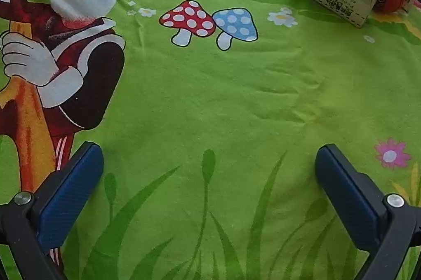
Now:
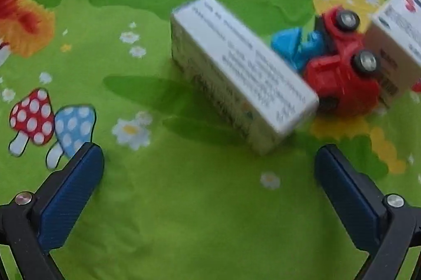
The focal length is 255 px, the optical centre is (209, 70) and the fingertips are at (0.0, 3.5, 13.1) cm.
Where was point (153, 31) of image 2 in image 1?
out of view
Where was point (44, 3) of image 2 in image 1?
out of view
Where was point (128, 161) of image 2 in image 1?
[288, 33]
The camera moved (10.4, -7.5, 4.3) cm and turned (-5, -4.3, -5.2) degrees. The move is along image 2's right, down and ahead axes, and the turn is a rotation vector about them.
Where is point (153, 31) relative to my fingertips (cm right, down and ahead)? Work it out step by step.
In image 1: out of view, so can't triangulate
Estimated depth: about 15.1 cm
Right of the camera = (x - centre x) * depth / focal length = (153 - 209) * 15.1 / 255 = -3.3 cm
Down from the camera = (y - centre y) * depth / focal length = (31 - 70) * 15.1 / 255 = -2.3 cm
Offset = (right, down, depth) - fingertips = (-3.3, -2.3, 15.1) - (0.0, 3.5, 13.1) = (-3.3, -5.8, 2.0) cm
Is that point where the fingertips would close? no
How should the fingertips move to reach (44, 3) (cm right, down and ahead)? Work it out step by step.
In image 1: out of view, so can't triangulate
Estimated depth: about 16.0 cm
Right of the camera: about -12.6 cm
Down from the camera: about -5.2 cm
Offset = (right, down, depth) - fingertips = (-12.6, -5.2, 16.0) - (0.0, 3.5, 13.1) = (-12.6, -8.7, 2.9) cm
Is that point where the fingertips would close? no
